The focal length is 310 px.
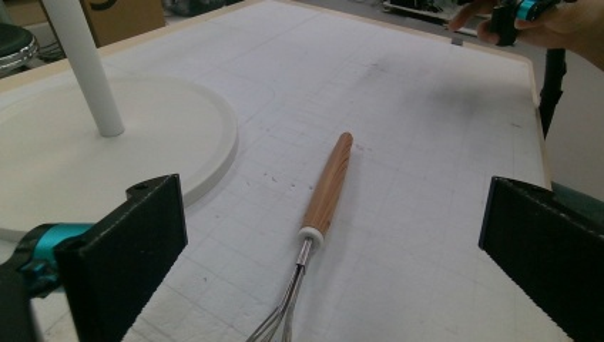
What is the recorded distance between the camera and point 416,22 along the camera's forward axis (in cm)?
284.2

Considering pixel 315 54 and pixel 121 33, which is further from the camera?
pixel 121 33

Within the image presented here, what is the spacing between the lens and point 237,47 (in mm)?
450

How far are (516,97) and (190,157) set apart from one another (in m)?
0.421

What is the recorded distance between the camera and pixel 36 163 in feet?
0.744

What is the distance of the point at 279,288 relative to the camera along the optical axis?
184 millimetres

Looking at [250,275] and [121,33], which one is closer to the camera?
[250,275]

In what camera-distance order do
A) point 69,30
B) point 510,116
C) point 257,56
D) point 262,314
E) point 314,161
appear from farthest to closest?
1. point 257,56
2. point 510,116
3. point 314,161
4. point 69,30
5. point 262,314

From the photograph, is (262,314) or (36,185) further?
(36,185)

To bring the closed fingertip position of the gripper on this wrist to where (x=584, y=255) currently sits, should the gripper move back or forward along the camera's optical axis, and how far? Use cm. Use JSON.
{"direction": "back", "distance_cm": 5.0}

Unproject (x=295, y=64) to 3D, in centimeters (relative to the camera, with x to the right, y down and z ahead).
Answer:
(-0.9, -14.6, 42.4)

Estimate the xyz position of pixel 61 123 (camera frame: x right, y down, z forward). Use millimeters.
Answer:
(-207, -41, 264)

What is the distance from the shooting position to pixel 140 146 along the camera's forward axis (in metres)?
0.252

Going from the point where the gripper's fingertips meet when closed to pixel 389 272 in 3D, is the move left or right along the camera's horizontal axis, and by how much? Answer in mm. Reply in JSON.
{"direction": "right", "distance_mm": 47}

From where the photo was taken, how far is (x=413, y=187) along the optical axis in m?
0.262

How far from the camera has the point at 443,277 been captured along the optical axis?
0.656ft

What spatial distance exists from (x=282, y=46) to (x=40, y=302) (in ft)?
1.365

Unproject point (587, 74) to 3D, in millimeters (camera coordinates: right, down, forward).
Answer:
(2098, -709, 2260)

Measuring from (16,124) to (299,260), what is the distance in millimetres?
265

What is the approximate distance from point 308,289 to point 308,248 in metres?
0.024

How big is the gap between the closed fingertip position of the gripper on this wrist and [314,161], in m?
0.161

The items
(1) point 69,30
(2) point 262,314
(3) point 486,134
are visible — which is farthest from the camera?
(3) point 486,134

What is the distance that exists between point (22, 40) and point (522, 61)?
4.110ft

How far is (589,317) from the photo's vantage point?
0.063m

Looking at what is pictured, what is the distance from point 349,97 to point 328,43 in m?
0.177

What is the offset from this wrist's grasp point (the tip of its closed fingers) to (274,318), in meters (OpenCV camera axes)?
(-0.025, 0.074, 0.057)

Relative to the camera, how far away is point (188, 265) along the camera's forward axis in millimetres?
189
